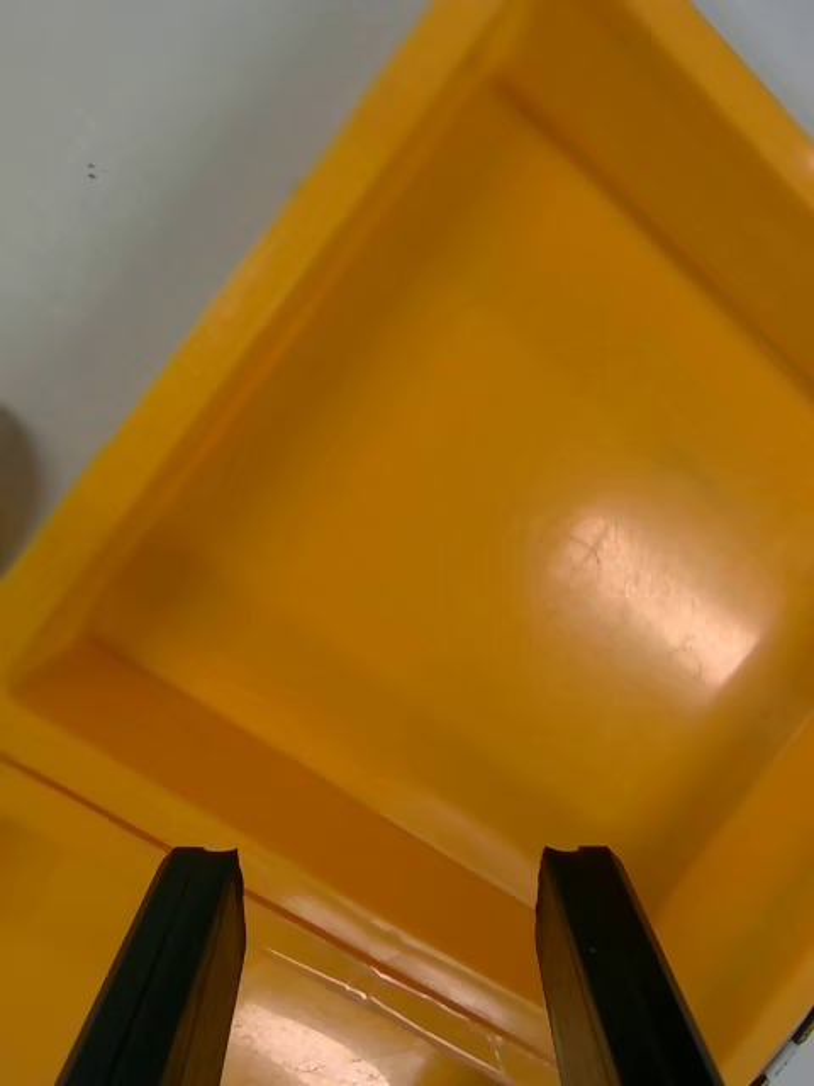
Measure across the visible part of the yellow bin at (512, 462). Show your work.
Physical span ≈ 32.0 cm
Edges: (406, 1018), (407, 41)
Span in the image = √((407 - 406)² + (1018 - 41)²) = 977 px
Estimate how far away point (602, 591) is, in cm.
29.9
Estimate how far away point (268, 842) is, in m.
0.23
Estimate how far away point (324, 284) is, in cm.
25.6
